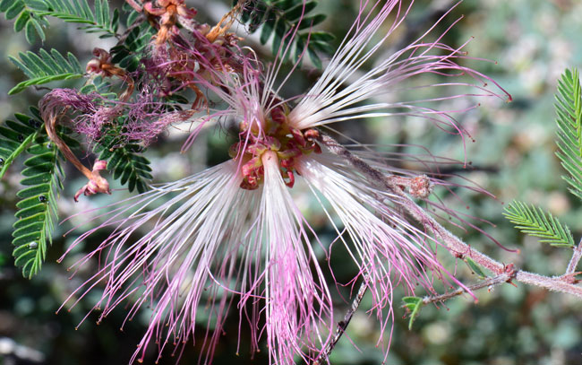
the green compound leaf at <36, 206> measured width ... 5 mm
the thin twig at <470, 287> maximum length ... 12 mm
the green compound leaf at <36, 206> longest visible dimension ... 20 mm
